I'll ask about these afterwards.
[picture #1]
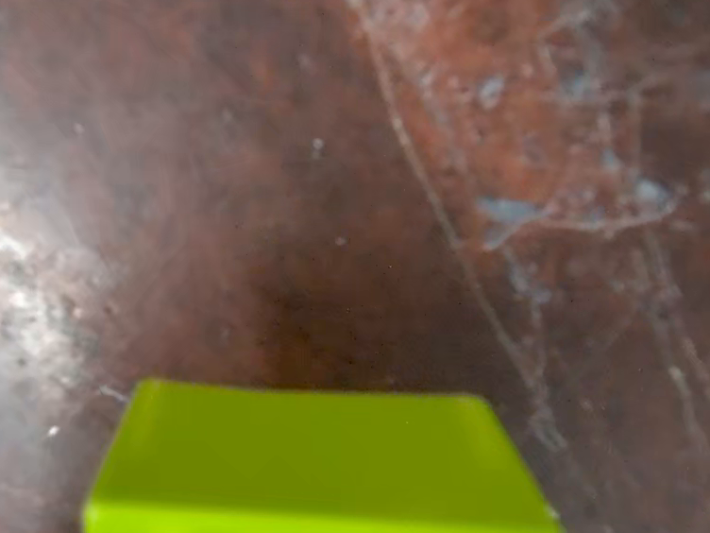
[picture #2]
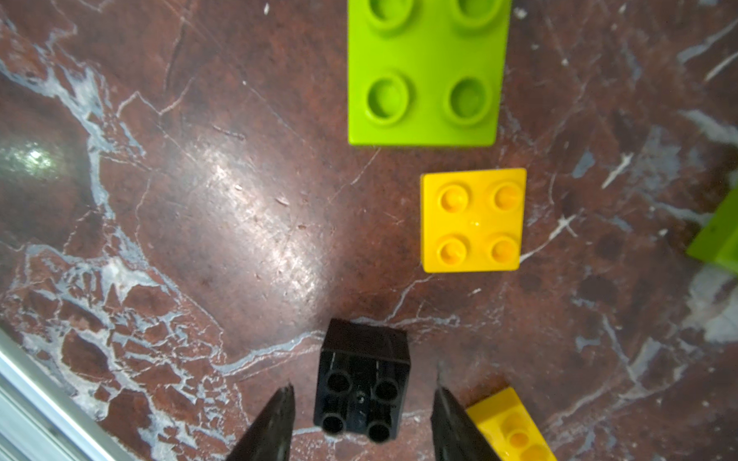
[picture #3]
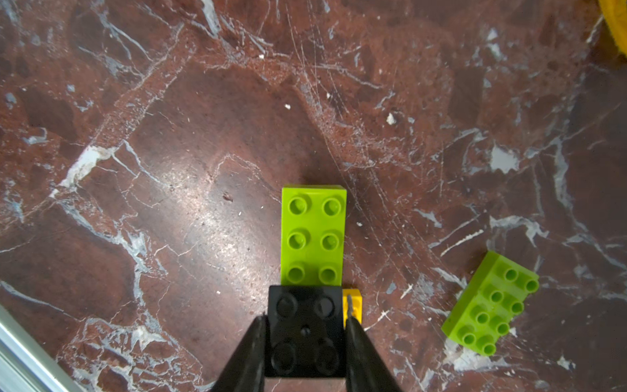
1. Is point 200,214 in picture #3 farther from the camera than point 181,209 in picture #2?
Yep.
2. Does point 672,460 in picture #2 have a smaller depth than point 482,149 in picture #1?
Nope.
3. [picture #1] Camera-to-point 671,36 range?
7.4 cm.
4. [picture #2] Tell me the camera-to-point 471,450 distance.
6.6 cm.
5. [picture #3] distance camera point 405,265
16.0 cm.
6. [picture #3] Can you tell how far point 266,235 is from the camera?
15.1 cm.
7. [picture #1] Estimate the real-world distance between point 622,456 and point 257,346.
4.8 cm.
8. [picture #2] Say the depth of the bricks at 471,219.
9.5 cm.
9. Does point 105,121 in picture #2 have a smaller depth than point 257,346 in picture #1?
Nope.
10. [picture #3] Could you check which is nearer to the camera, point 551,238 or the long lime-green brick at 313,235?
The long lime-green brick at 313,235.
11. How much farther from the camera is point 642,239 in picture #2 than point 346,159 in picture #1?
2.9 cm.
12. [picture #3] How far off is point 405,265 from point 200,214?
14.4 cm.
